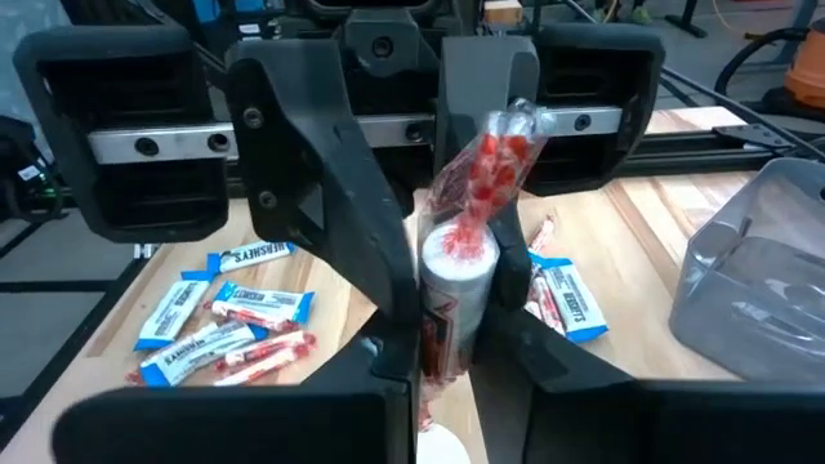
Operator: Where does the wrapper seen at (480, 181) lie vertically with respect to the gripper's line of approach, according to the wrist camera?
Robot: Up: 37 millimetres
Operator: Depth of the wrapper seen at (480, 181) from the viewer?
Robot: 77 millimetres
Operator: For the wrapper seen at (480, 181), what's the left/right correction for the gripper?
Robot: Right: 2 millimetres
